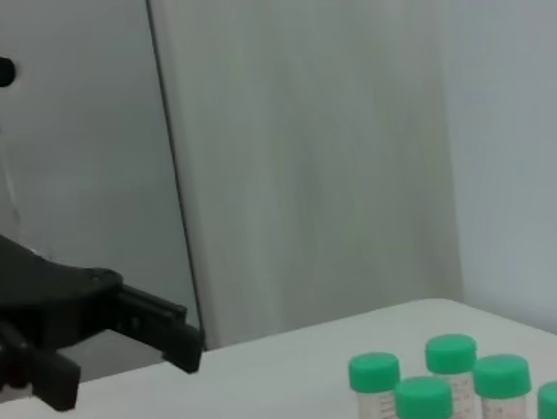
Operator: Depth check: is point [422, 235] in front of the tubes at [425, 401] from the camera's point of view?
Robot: No.
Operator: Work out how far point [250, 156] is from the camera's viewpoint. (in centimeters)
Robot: ~144.6 centimeters.
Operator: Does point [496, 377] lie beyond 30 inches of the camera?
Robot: No.
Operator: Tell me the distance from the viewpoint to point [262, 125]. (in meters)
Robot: ~1.366 meters.
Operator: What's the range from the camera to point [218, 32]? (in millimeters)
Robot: ~1453 millimeters.
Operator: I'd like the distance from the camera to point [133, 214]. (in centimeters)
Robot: ~189.3 centimeters.
